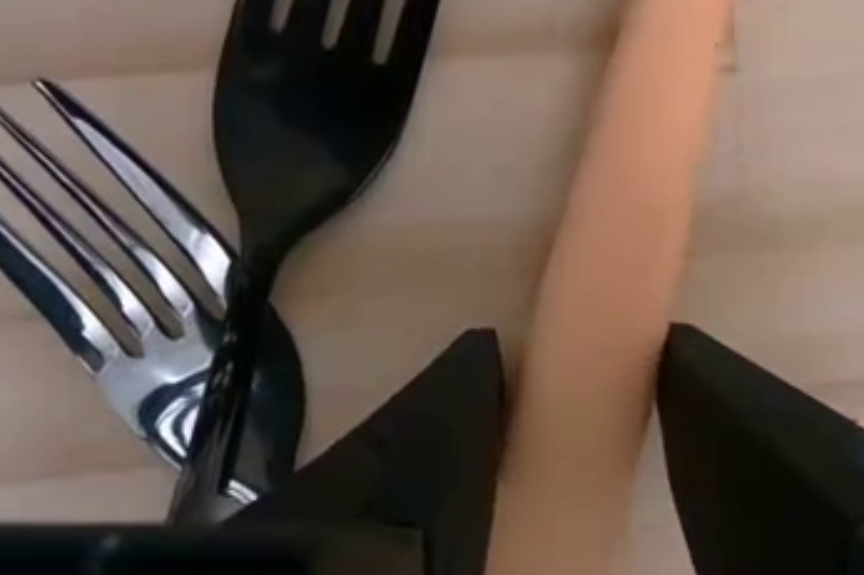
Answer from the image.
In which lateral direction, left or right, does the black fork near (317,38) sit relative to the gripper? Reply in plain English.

From the hand's current position, the black fork near (317,38) is to the left.

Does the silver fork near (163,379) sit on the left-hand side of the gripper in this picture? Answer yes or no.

yes

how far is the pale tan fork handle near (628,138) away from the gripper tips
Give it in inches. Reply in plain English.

The pale tan fork handle near (628,138) lies roughly 1.2 in from the fingertips.

